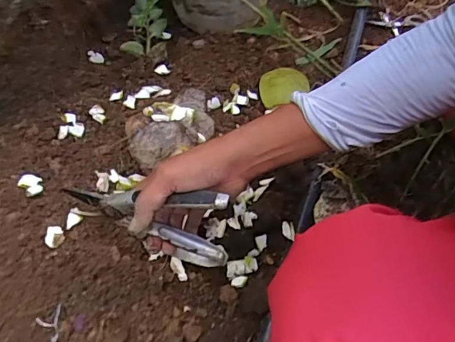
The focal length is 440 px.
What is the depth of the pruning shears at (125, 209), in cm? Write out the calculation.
Edges: (67, 194), (229, 196)
Real size parallel to the image plane ≈ 16.6 cm
Apparent size = √((229 - 67)² + (196 - 194)²) = 162 px
Distance from the camera = focal length · real size / apparent size = 440 · 16.6 / 162 = 45.1 cm
